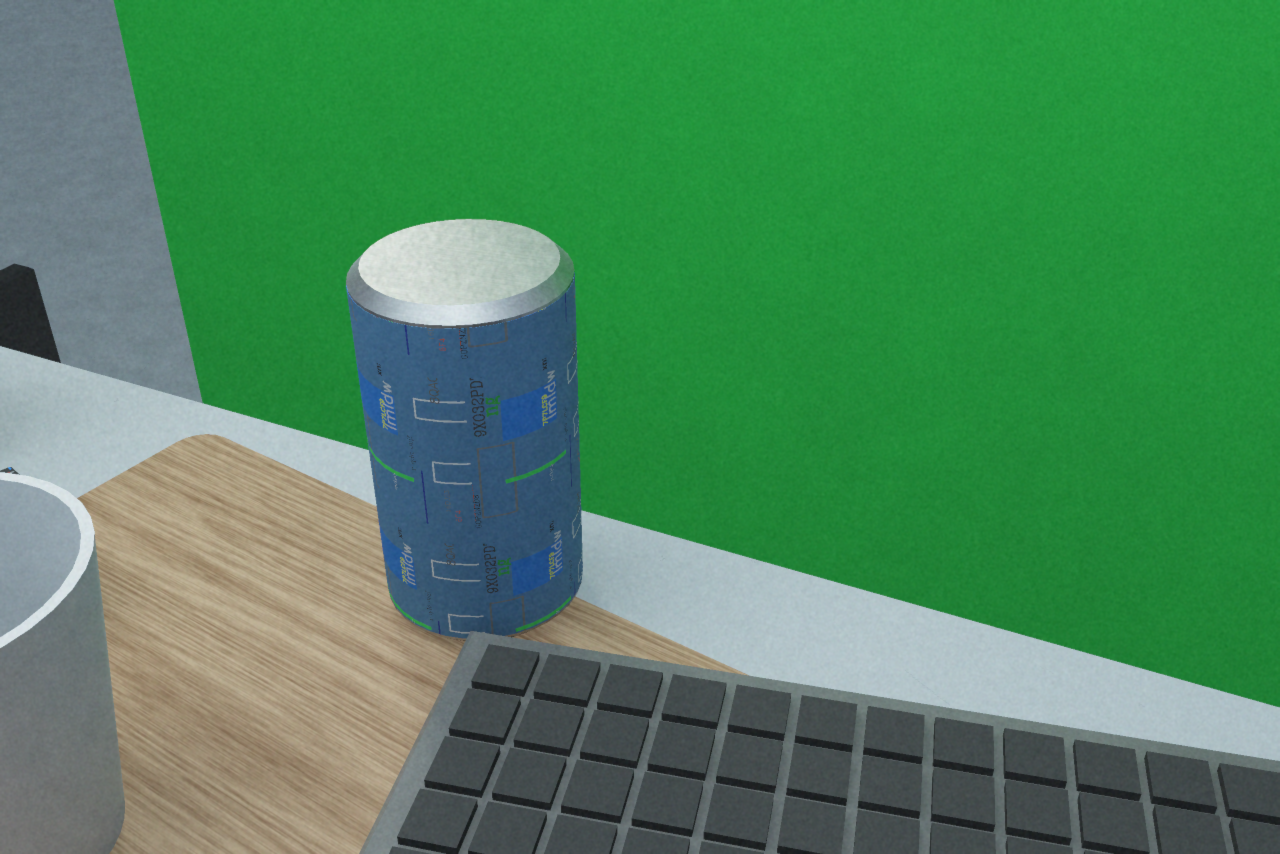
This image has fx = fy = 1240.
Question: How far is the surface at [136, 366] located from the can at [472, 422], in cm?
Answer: 219.2 cm

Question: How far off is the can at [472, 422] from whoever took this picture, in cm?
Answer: 35.1 cm

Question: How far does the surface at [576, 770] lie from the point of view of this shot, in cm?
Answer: 33.4 cm

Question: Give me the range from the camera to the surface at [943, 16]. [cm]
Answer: 59.3 cm

